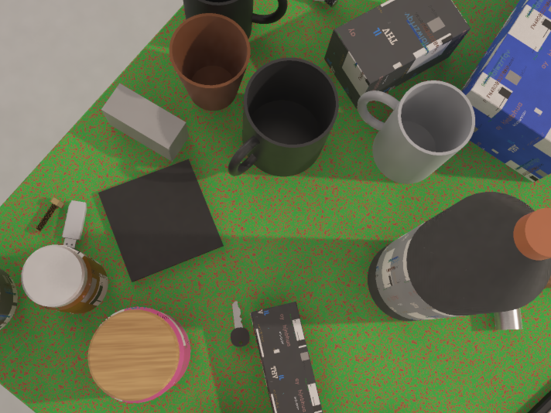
how far away is the mug near column 425, row 124 from the camera in this shot
A. 28 inches B. 13 inches C. 6 inches
Answer:
A
Need depth of the bolt near column 49, row 213 from the camera.
A. 15 inches B. 43 inches C. 26 inches
Answer:
C
What's the straight distance from the mug near column 425, row 124 over to the cup near column 210, row 59?
A. 7 inches B. 10 inches
Answer:
B
How far is the spot at pixel column 93, row 64 from where the picture was taken?
A. 100 inches B. 180 inches C. 55 inches D. 326 inches
Answer:
C
The box near column 395, row 41: less than 30 inches from camera?
A. No B. Yes
Answer:
B
At what distance from the camera does the spot at pixel column 262, row 339 appear?
A. 12 inches B. 48 inches C. 24 inches
Answer:
C
What's the range from the camera to the cup near column 210, row 59?
A. 27 inches B. 47 inches
Answer:
A
